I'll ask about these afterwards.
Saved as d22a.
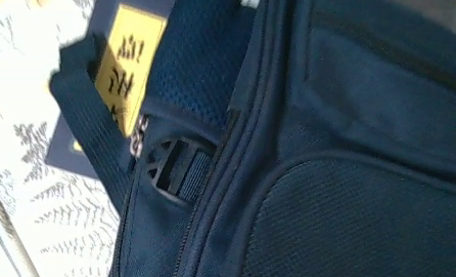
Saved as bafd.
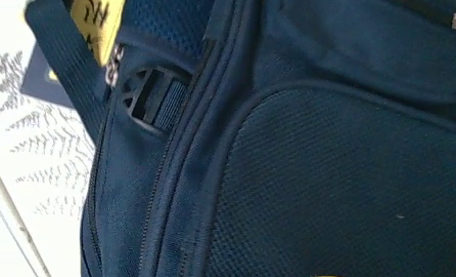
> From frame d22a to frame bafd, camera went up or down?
Down.
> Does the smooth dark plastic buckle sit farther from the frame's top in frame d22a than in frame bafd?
Yes.
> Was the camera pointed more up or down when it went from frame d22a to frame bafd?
Down.
